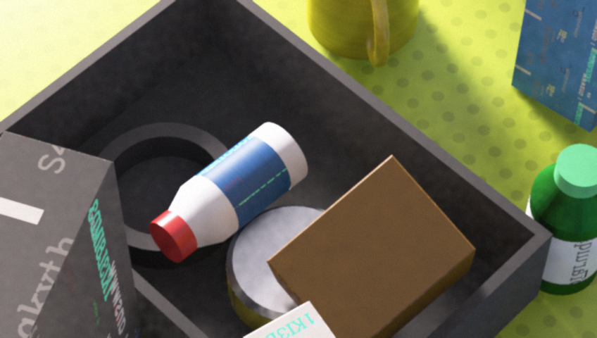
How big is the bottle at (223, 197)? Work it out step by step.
Physical size ≈ 10.9 cm
Edge pixels: (158, 247), (296, 142)
Apparent size = sqrt((296 - 158)^2 + (247 - 142)^2) = 173 px
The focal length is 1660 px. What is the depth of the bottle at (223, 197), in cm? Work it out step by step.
Distance = focal length * physical size / apparent size = 1660 * 10.9 / 173 = 104.6 cm
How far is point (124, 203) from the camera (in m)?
1.094
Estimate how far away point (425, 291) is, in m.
0.921
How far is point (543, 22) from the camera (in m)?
1.076
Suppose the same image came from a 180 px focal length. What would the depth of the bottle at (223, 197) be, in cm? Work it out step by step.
Distance = focal length * physical size / apparent size = 180 * 10.9 / 173 = 11.3 cm
